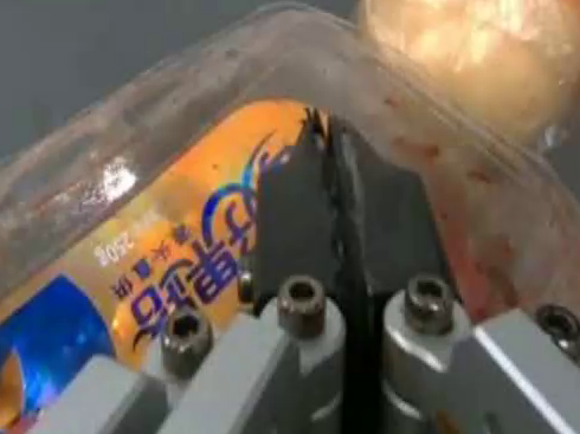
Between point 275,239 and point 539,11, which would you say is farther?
point 539,11

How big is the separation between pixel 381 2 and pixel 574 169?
0.08 metres

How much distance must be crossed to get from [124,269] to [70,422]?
2.06 inches

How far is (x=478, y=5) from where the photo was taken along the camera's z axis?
17.3 cm

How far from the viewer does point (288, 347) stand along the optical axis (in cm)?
8.3

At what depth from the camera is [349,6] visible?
0.27m

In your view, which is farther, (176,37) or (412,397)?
(176,37)

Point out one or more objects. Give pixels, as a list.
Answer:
- tray (64,202)

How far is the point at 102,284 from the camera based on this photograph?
0.394ft

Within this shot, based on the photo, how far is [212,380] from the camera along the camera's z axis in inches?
2.97

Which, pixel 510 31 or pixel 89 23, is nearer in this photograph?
pixel 510 31

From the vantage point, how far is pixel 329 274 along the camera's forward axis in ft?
0.34

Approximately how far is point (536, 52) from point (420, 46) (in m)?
0.03

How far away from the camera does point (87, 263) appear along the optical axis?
0.12 meters

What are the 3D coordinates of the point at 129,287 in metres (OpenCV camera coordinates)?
(-0.034, 0.011, 0.121)

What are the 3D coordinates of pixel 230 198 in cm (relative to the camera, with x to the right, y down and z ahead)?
(-1.4, -0.4, 13.3)

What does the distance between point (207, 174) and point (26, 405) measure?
0.05 metres

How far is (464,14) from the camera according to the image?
17.4cm
